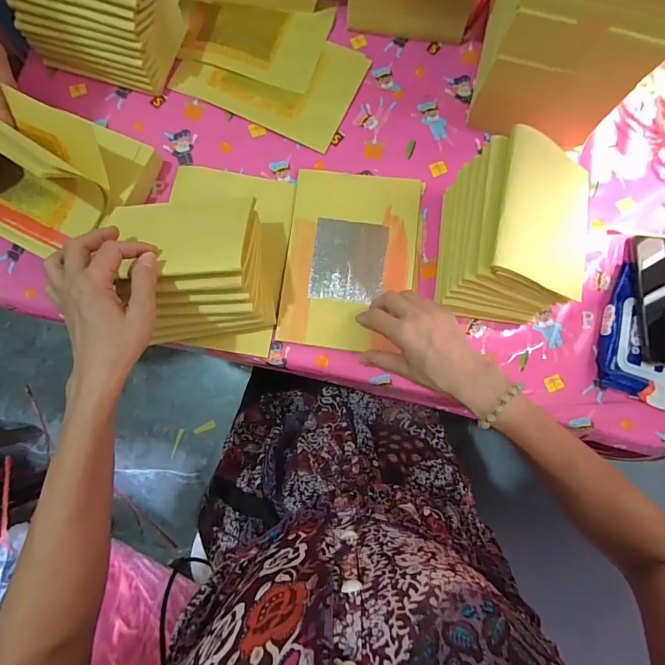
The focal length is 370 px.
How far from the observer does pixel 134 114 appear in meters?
0.49

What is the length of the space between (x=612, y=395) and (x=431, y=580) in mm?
369

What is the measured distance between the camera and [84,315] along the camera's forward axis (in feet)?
0.98

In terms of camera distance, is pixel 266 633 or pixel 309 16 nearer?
pixel 266 633

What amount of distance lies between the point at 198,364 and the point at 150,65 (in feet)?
2.81

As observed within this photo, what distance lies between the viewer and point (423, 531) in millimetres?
301

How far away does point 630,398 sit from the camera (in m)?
0.44

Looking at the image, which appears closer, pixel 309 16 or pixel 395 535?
pixel 395 535

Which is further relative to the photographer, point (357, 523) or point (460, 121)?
point (460, 121)

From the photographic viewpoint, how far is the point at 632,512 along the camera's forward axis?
30.8 cm

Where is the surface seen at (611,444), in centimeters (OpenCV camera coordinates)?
(37.8, 15.2, 49.7)

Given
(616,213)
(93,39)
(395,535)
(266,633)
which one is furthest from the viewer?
(616,213)

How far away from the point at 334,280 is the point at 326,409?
22.8 cm

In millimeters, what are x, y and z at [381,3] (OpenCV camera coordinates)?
(67, -450, 505)

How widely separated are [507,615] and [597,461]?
190mm

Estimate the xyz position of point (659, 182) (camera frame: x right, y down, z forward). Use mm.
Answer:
(440, -202, 497)

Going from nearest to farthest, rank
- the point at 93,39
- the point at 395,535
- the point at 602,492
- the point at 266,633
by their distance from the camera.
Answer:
1. the point at 266,633
2. the point at 395,535
3. the point at 602,492
4. the point at 93,39

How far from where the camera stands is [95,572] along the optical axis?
1.011 feet

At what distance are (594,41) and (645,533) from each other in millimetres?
459

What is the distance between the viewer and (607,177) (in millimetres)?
501

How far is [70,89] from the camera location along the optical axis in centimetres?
49.2

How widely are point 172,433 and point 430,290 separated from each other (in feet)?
3.30

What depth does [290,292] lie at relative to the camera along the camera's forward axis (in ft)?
1.49
